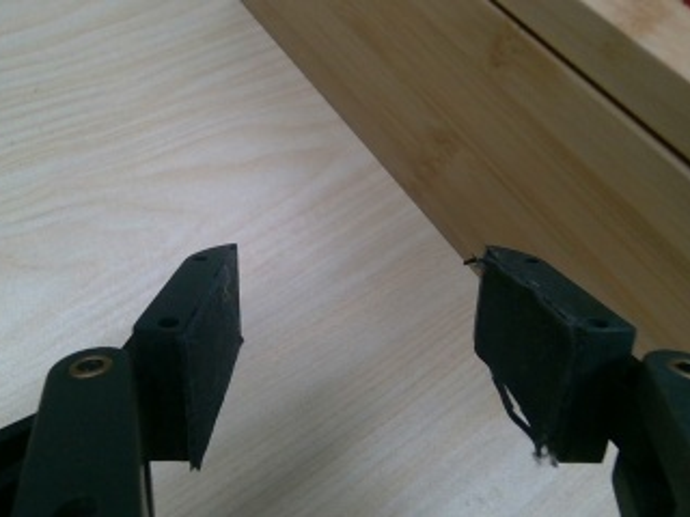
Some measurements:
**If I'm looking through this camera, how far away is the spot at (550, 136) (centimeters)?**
12.1 centimeters from the camera.

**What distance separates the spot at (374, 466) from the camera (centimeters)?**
Maybe 12.9 centimeters.

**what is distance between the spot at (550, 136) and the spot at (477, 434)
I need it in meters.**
Roughly 0.085 meters in a straight line.

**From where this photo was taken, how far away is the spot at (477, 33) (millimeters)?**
It's roughly 125 millimeters from the lens.

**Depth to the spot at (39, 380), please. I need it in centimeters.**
Somewhere near 12.3 centimeters.

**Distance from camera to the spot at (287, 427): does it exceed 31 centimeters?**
No

